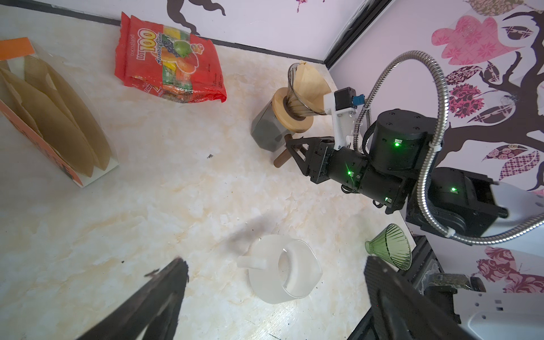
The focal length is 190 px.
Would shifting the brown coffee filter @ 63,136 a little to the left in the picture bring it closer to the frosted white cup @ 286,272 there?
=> No.
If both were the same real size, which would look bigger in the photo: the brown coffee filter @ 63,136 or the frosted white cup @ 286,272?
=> The brown coffee filter.
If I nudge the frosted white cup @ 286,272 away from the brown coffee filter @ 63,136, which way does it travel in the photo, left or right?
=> Right.
